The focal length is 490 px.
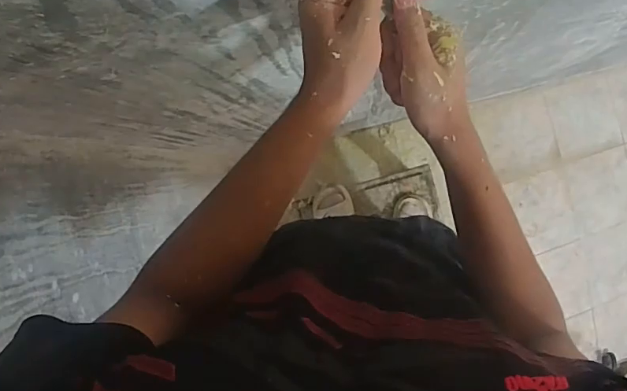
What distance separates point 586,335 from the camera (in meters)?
2.24

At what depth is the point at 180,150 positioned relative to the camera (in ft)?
4.39

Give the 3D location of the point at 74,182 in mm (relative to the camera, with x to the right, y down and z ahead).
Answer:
(-443, -16, 821)

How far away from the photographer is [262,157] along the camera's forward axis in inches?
15.43

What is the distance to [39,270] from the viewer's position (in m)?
0.66

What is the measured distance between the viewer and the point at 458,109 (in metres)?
0.39

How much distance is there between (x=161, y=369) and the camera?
228mm

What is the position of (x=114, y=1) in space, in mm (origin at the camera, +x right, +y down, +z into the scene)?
(-164, -153, 347)

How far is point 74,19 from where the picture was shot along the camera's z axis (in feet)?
1.16

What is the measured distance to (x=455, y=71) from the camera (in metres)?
0.37

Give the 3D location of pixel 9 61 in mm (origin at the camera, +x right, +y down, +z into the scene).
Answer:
(-298, -122, 390)

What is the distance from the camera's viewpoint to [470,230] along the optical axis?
1.354 ft
